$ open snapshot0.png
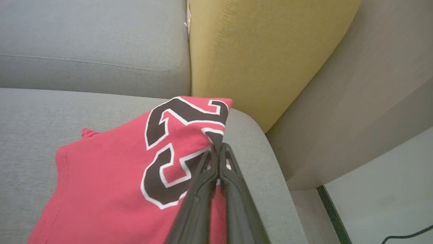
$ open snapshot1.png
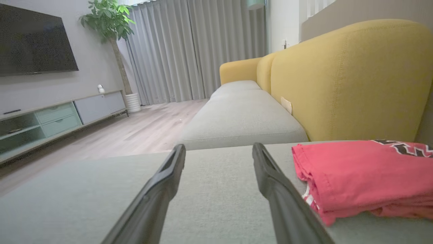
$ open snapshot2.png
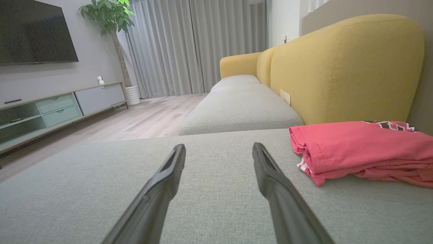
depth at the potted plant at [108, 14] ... 2684 mm.
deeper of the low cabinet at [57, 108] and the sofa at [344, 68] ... The low cabinet.
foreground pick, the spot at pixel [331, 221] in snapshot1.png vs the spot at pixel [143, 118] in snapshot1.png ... The spot at pixel [331, 221] in snapshot1.png.
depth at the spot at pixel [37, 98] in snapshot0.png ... 275 mm.
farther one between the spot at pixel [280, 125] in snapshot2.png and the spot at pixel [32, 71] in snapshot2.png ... The spot at pixel [32, 71] in snapshot2.png.
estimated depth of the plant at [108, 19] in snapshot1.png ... 2699 mm.
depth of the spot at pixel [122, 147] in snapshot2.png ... 491 mm.
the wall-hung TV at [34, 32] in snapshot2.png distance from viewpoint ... 1762 mm.
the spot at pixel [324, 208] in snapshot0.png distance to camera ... 757 mm.
